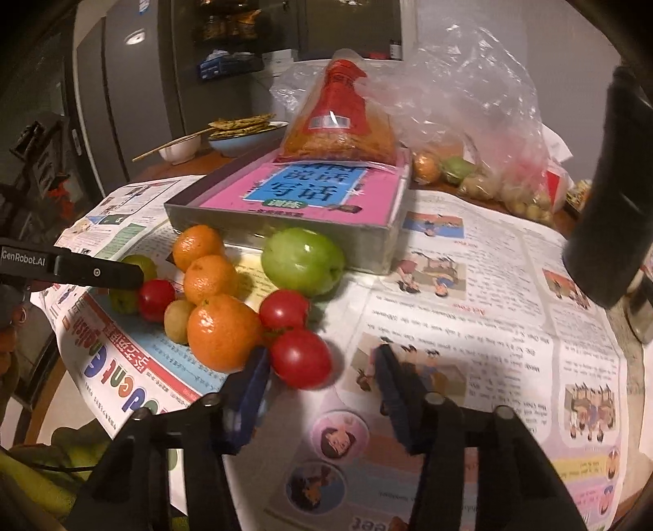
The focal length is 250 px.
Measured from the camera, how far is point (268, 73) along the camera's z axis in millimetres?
998

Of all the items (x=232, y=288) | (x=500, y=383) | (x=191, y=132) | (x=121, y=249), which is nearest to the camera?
(x=500, y=383)

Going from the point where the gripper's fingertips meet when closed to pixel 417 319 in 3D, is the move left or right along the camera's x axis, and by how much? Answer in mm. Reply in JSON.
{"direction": "right", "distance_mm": 58}

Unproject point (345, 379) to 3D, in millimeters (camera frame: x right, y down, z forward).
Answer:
(11, 49, 125)

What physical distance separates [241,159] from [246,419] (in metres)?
0.337

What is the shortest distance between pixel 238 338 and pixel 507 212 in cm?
34.2

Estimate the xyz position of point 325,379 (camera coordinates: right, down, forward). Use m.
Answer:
(0.001, 0.045, 0.114)

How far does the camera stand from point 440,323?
0.475ft

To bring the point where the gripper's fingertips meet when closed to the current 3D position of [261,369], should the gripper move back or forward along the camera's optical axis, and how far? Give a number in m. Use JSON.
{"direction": "back", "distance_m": 0.030}

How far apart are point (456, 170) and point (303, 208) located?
0.224m

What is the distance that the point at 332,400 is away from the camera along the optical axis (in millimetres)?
117

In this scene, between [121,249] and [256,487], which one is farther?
[121,249]

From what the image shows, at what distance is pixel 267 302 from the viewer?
136mm

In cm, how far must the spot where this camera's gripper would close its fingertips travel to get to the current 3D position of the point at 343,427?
4.0

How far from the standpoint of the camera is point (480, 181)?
0.861 feet

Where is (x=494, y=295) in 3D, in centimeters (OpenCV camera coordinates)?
(12.7, 0.7, 15.6)

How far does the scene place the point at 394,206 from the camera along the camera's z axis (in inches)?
9.45

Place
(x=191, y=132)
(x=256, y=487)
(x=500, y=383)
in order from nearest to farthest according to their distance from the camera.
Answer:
(x=256, y=487), (x=500, y=383), (x=191, y=132)

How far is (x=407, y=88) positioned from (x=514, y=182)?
0.189m

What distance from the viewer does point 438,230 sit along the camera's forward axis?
21.8 centimetres

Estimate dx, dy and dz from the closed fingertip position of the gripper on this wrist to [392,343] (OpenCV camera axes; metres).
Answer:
(0.039, -0.003, 0.010)

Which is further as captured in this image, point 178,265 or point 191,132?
point 191,132

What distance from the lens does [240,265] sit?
0.194 metres

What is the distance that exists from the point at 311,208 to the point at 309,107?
246 mm

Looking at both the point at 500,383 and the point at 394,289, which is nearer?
the point at 500,383

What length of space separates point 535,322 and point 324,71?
0.475 metres

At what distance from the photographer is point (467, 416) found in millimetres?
66
